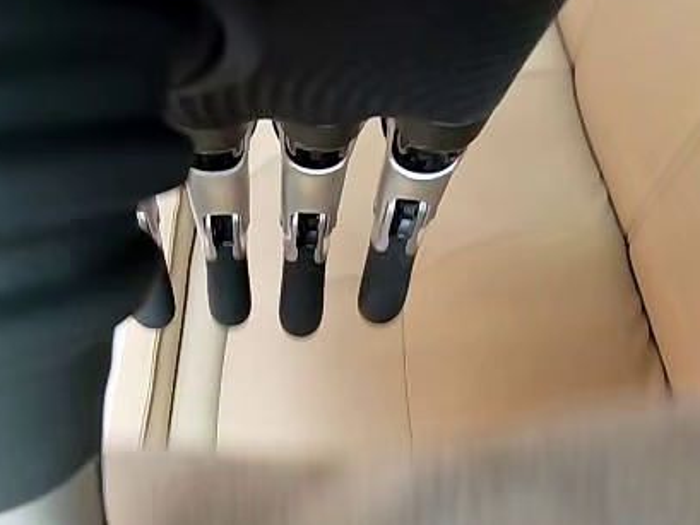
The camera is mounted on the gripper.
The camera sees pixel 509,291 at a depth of 16.3 in.
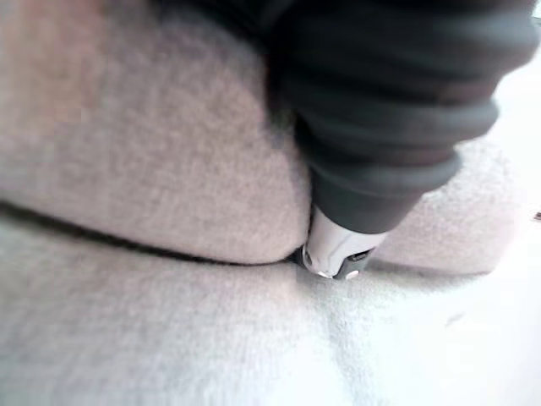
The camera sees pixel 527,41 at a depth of 4.1 in.
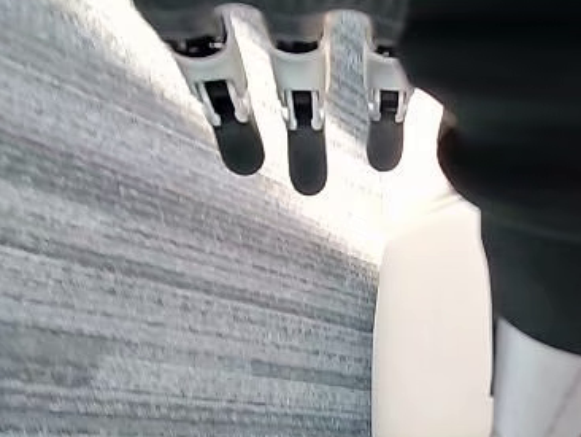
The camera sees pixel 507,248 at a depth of 2.6 in.
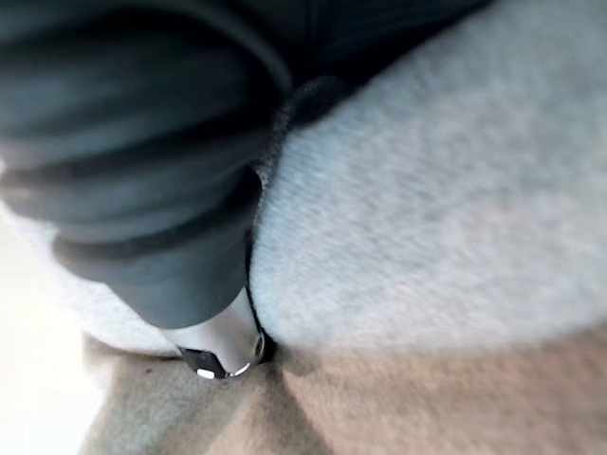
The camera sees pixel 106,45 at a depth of 3.0 in.
